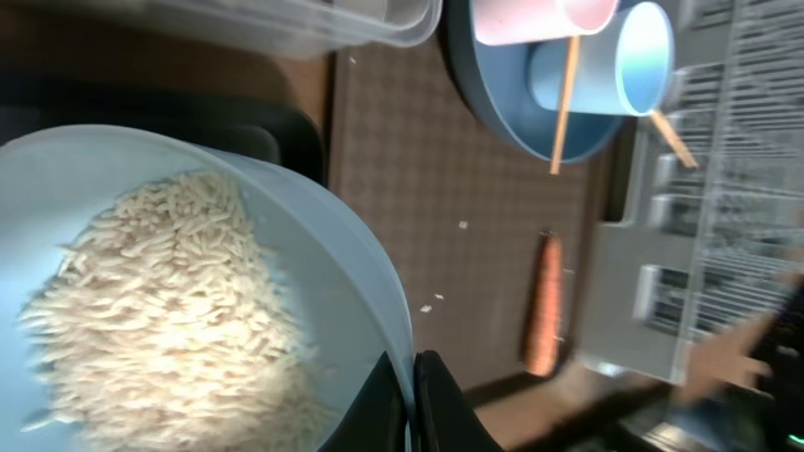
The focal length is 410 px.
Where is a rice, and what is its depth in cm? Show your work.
Pixel: (166, 332)
Opposite edges: (27, 327), (283, 309)
Apparent span = √((283 - 27)² + (327 - 309)²) = 257 px
Physical span ≈ 7.3 cm
Depth = focal length × physical span / apparent span = 410 × 7.3 / 257 = 11.6 cm
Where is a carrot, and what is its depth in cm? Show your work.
Pixel: (540, 359)
Opposite edges: (538, 376), (554, 236)
Apparent span = √((554 - 538)² + (376 - 236)²) = 141 px
Physical span ≈ 13.2 cm
Depth = focal length × physical span / apparent span = 410 × 13.2 / 141 = 38.4 cm
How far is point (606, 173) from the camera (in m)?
0.430
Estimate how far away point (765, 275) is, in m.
0.633
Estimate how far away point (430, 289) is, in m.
0.317
